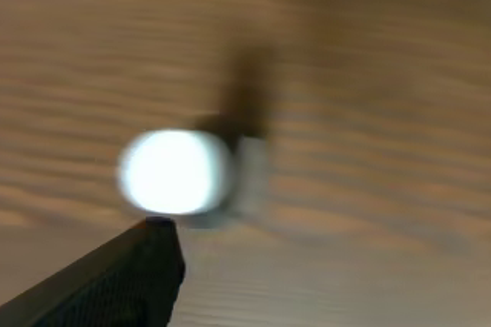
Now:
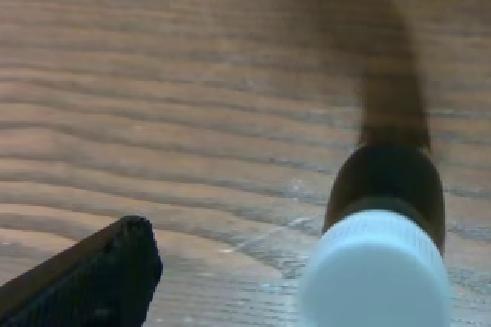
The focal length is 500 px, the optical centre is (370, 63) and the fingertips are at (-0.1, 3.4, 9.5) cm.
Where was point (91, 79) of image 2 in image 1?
[12, 83]
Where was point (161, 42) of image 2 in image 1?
[77, 59]
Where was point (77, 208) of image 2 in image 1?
out of view
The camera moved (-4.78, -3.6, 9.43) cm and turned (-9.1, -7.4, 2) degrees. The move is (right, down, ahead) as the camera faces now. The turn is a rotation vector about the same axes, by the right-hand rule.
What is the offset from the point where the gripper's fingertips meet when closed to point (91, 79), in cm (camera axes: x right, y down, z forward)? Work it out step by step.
In image 1: (12, 83)
Lens distortion: small
With the camera's turn undone = (12, 83) rotated by (9.1, 7.4, -2) degrees = (100, 15)
Parallax in y = 15 - 79 = -64 px
Pixels from centre = 15 - 63 = -48 px
Depth = (focal length * move down - pixels from centre * move ahead) / parallax = (500 * (-3.6) - (-48) * 9.43) / (-64) = (-1800 - (-452.64)) / (-64) = -1347.36 / (-64) = 21.1 cm
Right of the camera = (x - centre x) * depth / focal length = (91 - 370) * 21.1 / 500 = -11.8 cm
Down from the camera = (y - centre y) * depth / focal length = (79 - 63) * 21.1 / 500 = 0.7 cm
From the fingertips = (right, down, depth) - fingertips = (-11.8, 0.7, 21.1) - (-0.1, 3.4, 9.5) = (-11.7, -2.7, 11.6) cm
Between the fingers? no
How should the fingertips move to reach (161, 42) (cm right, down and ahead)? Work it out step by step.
In image 1: (77, 59)
Lens distortion: small
With the camera's turn undone = (77, 59) rotated by (9.1, 7.4, -2) degrees = (154, -10)
Parallax in y = -10 - 42 = -52 px
Pixels from centre = -10 - 63 = -73 px
Depth = (focal length * move down - pixels from centre * move ahead) / parallax = (500 * (-3.6) - (-73) * 9.43) / (-52) = (-1800 - (-688.39)) / (-52) = -1111.61 / (-52) = 21.4 cm
Right of the camera = (x - centre x) * depth / focal length = (161 - 370) * 21.4 / 500 = -8.9 cm
Down from the camera = (y - centre y) * depth / focal length = (42 - 63) * 21.4 / 500 = -0.9 cm
From the fingertips = (right, down, depth) - fingertips = (-8.9, -0.9, 21.4) - (-0.1, 3.4, 9.5) = (-8.8, -4.3, 11.9) cm
Between the fingers? no
